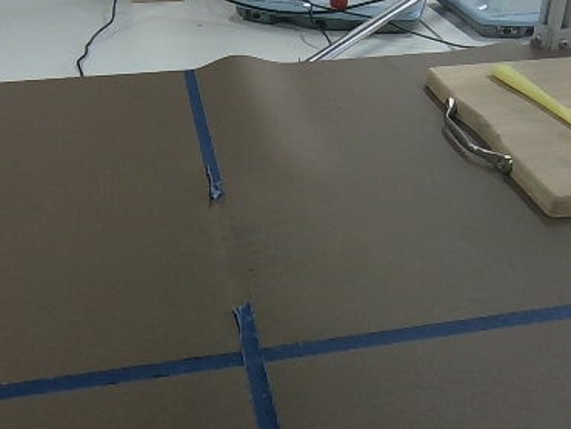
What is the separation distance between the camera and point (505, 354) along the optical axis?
14.47 inches

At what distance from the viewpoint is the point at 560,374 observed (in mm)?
355

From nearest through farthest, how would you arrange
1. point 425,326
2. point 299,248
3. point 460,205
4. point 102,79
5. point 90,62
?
point 425,326
point 299,248
point 460,205
point 102,79
point 90,62

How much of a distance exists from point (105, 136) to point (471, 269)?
12.14 inches

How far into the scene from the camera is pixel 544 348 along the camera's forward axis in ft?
1.216

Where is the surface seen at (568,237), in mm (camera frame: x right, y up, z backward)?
(180, -15, -455)

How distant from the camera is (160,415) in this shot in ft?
1.097

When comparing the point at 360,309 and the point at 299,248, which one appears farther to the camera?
the point at 299,248

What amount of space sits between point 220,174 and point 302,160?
63mm

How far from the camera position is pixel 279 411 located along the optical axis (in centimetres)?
33.6

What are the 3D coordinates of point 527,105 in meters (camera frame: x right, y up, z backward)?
(0.198, 0.090, -0.582)

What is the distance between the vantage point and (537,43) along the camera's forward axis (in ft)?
2.413

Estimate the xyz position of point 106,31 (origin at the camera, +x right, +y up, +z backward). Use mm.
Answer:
(-278, 286, -1110)

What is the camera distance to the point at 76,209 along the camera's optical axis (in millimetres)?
482

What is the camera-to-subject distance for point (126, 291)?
409 millimetres

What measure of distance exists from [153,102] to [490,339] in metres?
0.376

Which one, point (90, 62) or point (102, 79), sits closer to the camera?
point (102, 79)

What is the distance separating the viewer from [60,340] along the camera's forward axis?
14.77 inches

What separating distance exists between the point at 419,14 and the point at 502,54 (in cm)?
40.3

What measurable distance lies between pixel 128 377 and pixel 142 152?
236 millimetres

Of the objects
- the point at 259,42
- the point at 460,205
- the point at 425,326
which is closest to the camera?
the point at 425,326

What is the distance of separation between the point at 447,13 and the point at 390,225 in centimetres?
82.1

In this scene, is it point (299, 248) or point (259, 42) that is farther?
point (259, 42)
